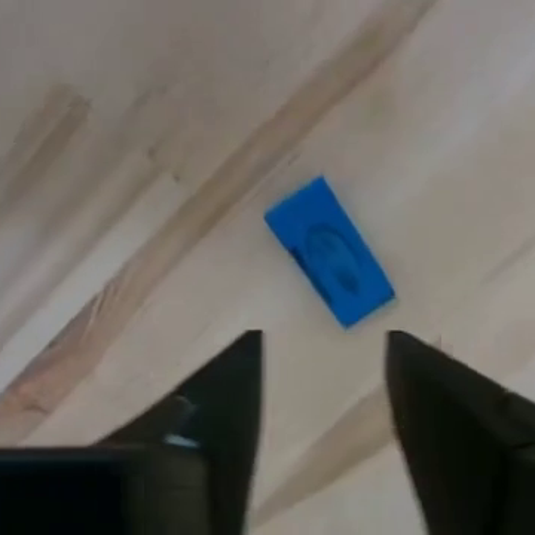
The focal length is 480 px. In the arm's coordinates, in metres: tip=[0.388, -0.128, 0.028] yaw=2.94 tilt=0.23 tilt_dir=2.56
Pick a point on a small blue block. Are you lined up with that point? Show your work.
Small blue block: at (308, 222)
Spot straight below the gripper: (296, 281)
Offset right in the image ≈ 0.002 m
Offset up in the image ≈ 0.020 m
Image right, in the arm's axes = (cos(yaw), sin(yaw)) = (cos(2.94), sin(2.94)) = (-0.980, 0.200)
Image up, in the arm's axes = (-sin(yaw), cos(yaw)) = (-0.200, -0.980)
Move = offset right × image right + offset up × image up = 0.002 × (-0.980, 0.200) + 0.020 × (-0.200, -0.980) = (-0.006, -0.019) m
Target = tip + move = (0.388, -0.128) + (-0.006, -0.019) = (0.382, -0.147) m
Distance to move = √((-0.006)² + (-0.019)²) = 0.01992 m
Lined up (within 0.02 m)? 0.01992 < 0.02, so yes
